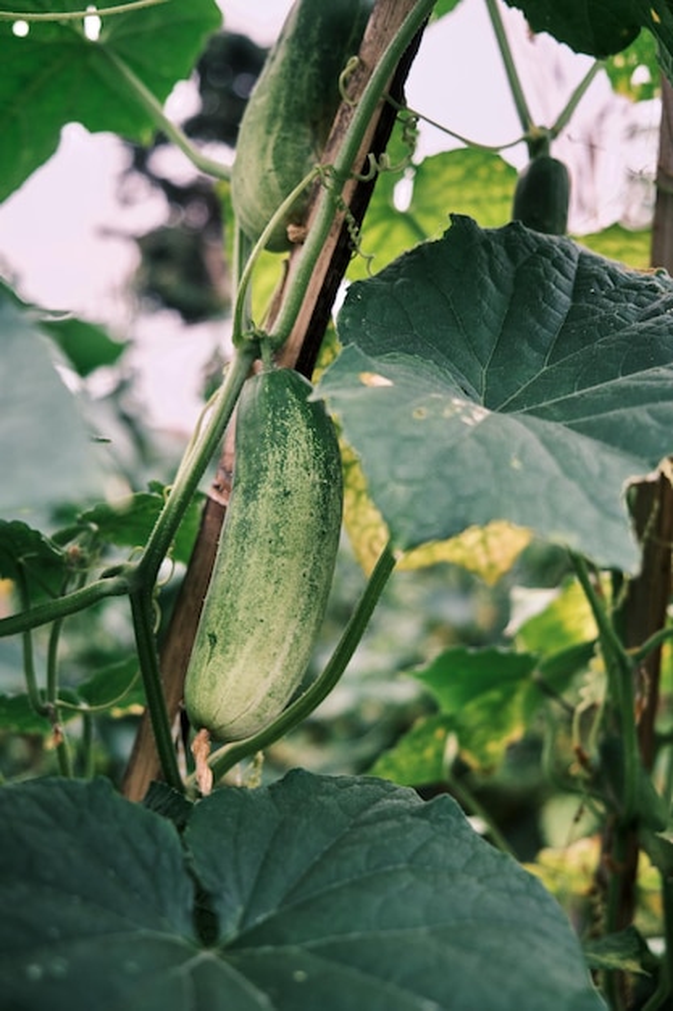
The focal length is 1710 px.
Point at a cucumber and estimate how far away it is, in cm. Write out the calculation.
Pixel: (268, 559)
Endpoints: (233, 740), (300, 378)
Apparent size = sqrt((300 - 233)^2 + (740 - 378)^2) = 368 px
True size: about 15.5 cm
Depth = focal length * true size / apparent size = 1710 * 15.5 / 368 = 72.0 cm
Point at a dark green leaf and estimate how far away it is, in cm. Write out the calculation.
Pixel: (376, 905)
Endpoints: (189, 843), (583, 969)
Apparent size = sqrt((583 - 189)^2 + (969 - 843)^2) = 414 px
True size: about 15.6 cm
Depth = focal length * true size / apparent size = 1710 * 15.6 / 414 = 64.4 cm
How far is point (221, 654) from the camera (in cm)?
71.7
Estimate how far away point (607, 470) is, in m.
0.65
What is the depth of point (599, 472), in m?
0.64
